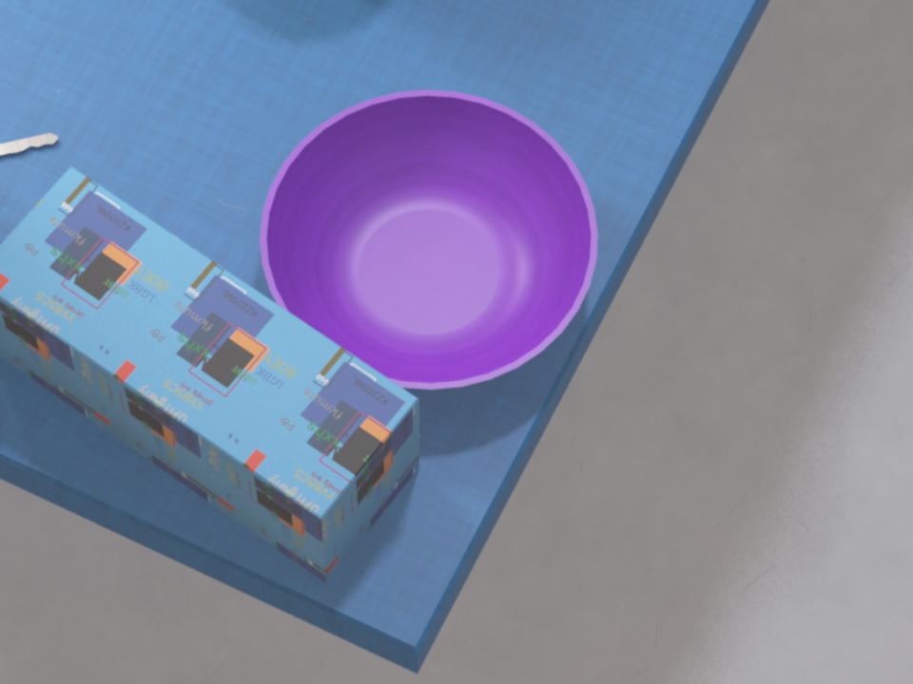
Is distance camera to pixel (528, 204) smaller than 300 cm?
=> yep
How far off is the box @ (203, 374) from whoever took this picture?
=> The box @ (203, 374) lies at roughly 132 cm from the camera.
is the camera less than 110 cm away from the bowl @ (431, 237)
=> nope
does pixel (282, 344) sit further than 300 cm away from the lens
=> nope
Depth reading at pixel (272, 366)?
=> The distance between the camera and pixel (272, 366) comes out to 133 cm.
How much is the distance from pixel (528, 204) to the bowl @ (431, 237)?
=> The vector from pixel (528, 204) to the bowl @ (431, 237) has a length of 5 cm.
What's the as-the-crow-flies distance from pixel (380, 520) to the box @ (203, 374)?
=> The distance separating pixel (380, 520) and the box @ (203, 374) is roughly 11 cm.
